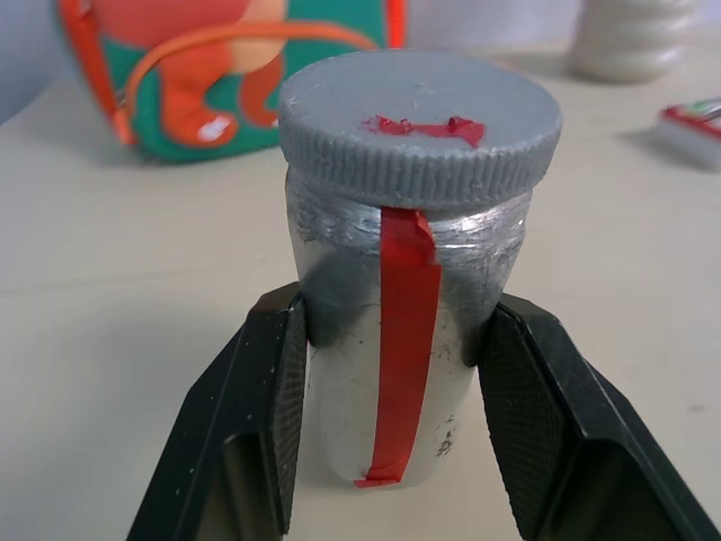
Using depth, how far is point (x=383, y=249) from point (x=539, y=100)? 3.7 cm
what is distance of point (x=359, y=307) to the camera 7.4 cm
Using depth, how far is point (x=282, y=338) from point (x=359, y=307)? 1.4 cm
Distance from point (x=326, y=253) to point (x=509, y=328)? 3.4 cm
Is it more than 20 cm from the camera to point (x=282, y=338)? no
